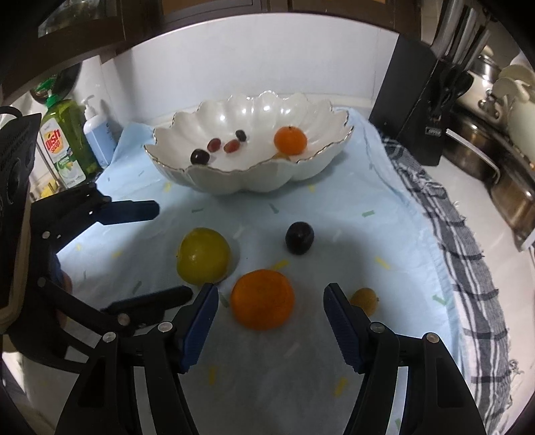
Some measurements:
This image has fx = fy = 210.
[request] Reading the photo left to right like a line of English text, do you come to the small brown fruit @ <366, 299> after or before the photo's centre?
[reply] after
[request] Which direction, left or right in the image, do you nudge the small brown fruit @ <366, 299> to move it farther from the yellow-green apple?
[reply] right
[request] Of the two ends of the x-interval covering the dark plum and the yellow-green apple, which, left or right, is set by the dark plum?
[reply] right
